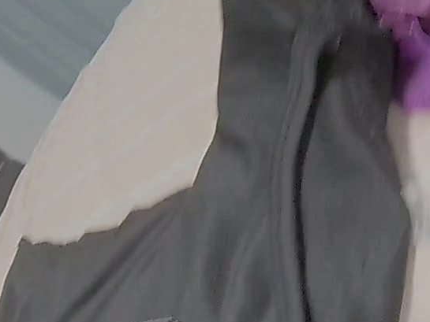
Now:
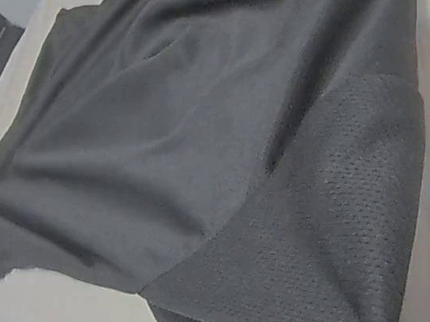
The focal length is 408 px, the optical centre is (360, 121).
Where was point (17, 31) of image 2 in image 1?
[16, 166]
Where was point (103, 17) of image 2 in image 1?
[59, 302]
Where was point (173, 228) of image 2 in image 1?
out of view
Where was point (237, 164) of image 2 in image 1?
out of view
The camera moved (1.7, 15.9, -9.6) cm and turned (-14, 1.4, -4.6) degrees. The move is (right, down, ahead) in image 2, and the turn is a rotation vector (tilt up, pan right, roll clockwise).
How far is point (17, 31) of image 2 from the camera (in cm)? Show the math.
Match in image 1: (16, 166)
Lens distortion: too large to triangulate
Estimated depth ≈ 178.9 cm
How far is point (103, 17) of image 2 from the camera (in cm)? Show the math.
Match in image 1: (59, 302)
Lens distortion: too large to triangulate
Estimated depth ≈ 36.5 cm
